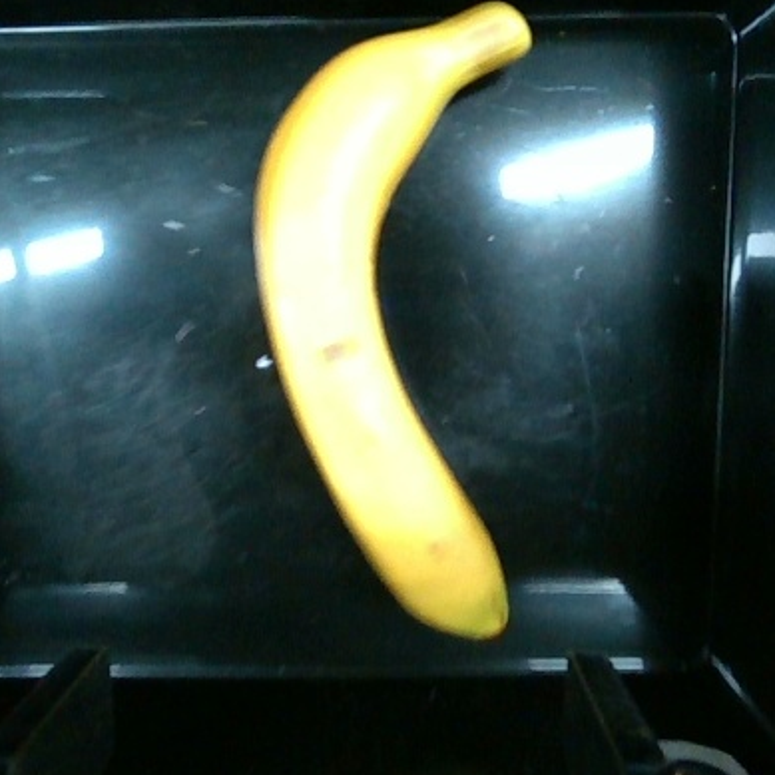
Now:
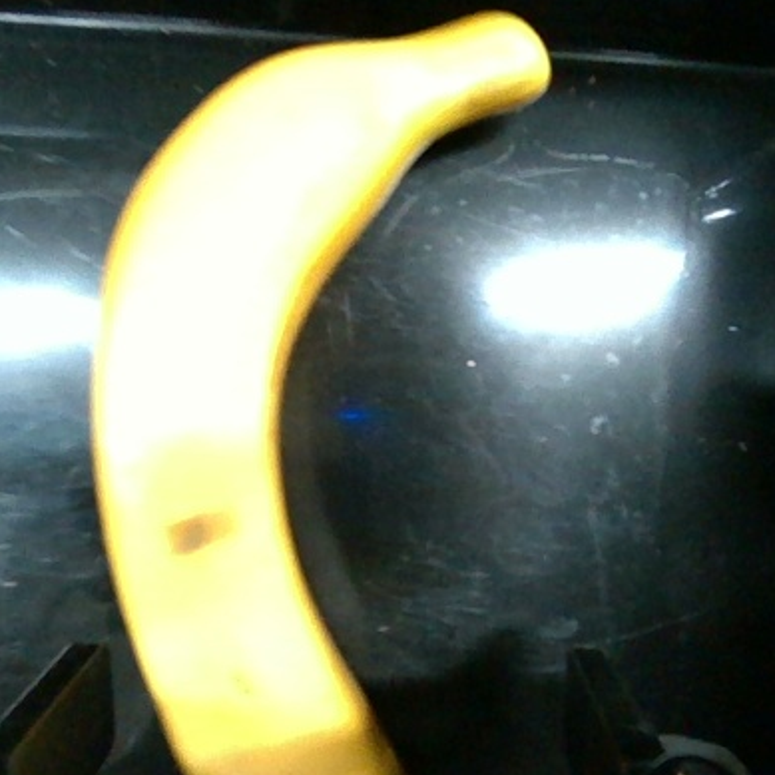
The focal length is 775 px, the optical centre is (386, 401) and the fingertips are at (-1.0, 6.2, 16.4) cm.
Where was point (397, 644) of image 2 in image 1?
[455, 429]
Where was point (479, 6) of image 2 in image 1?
out of view
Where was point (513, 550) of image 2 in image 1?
[526, 362]
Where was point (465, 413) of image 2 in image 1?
[489, 272]
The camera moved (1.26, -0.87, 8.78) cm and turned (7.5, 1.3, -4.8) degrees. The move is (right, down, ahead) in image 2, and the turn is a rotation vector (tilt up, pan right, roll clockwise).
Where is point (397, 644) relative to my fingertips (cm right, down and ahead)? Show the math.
Match in image 1: (455, 429)
Lens distortion: small
Corrected for the turn = (455, 429) rotated by (-7.5, -1.3, 4.8) degrees = (431, 536)
Parallax in y = 536 - 644 = -108 px
Pixels from centre = 536 - 401 = 135 px
Depth = (focal length · move down - pixels from centre · move ahead) / parallax = (775 · (-0.87) - 135 · 8.78) / (-108) = (-674.25 - 1185.3) / (-108) = -1859.55 / (-108) = 17.2 cm
Right of the camera = (x - centre x) · depth / focal length = (397 - 386) · 17.2 / 775 = 0.2 cm
Down from the camera = (y - centre y) · depth / focal length = (644 - 401) · 17.2 / 775 = 5.4 cm
From the fingertips = (right, down, depth) - fingertips = (0.2, 5.4, 17.2) - (-1.0, 6.2, 16.4) = (1.2, -0.8, 0.8) cm
Would closing now pinch that exact spot? maybe
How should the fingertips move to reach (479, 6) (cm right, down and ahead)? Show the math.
Match in image 1: out of view, so can't triangulate
Depth by eye ≈ 15.5 cm
Right of the camera = (x - centre x) · depth / focal length = (479 - 386) · 15.5 / 775 = 1.9 cm
Down from the camera = (y - centre y) · depth / focal length = (6 - 401) · 15.5 / 775 = -7.9 cm
From the fingertips = (right, down, depth) - fingertips = (1.9, -7.9, 15.5) - (-1.0, 6.2, 16.4) = (2.9, -14.1, -0.9) cm
Would closing now pinch that exact spot? no
